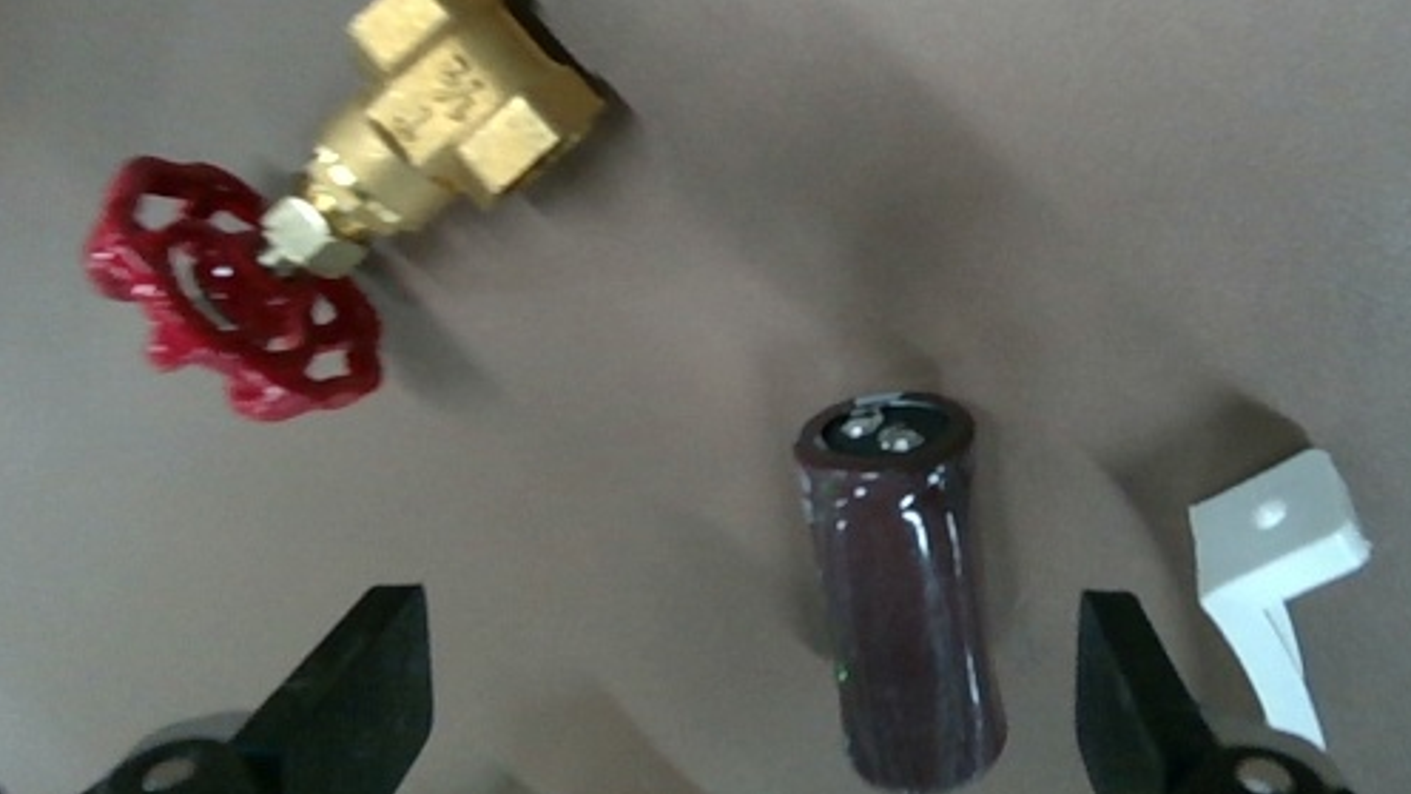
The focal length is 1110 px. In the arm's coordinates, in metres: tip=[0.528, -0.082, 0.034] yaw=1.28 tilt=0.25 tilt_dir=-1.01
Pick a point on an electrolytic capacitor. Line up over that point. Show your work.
Electrolytic capacitor: pixel (900, 596)
Going straight down, the gripper lands at: (805, 505)
Gap right in the picture ≈ 0.020 m
Gap up in the picture ≈ 0.001 m
Picture right, in the arm's axes = (cos(yaw), sin(yaw)) = (cos(1.28), sin(1.28)) = (0.287, 0.958)
Picture up, in the arm's axes = (-sin(yaw), cos(yaw)) = (-0.958, 0.287)
Move = gap right × picture right + gap up × picture up = 0.020 × (0.287, 0.958) + 0.001 × (-0.958, 0.287) = (0.005, 0.019) m
Target = tip + move = (0.528, -0.082) + (0.005, 0.019) = (0.533, -0.063) m
Length of the move = √(0.005² + 0.019²) = 0.01965 m
Lined up already (within 0.02 m)? 0.01965 < 0.02, so yes
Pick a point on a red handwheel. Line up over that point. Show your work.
Red handwheel: pixel (257, 308)
Going straight down, the gripper lands at: (805, 505)
Gap right in the picture ≈ -0.082 m
Gap up in the picture ≈ 0.047 m
Picture right, in the arm's axes = (cos(yaw), sin(yaw)) = (cos(1.28), sin(1.28)) = (0.287, 0.958)
Picture up, in the arm's axes = (-sin(yaw), cos(yaw)) = (-0.958, 0.287)
Move = gap right × picture right + gap up × picture up = -0.082 × (0.287, 0.958) + 0.047 × (-0.958, 0.287) = (-0.069, -0.065) m
Target = tip + move = (0.528, -0.082) + (-0.069, -0.065) = (0.459, -0.147) m
Length of the move = √((-0.069)² + (-0.065)²) = 0.095 m
Lined up already (within 0.02 m)? 0.095 ≥ 0.02, so no
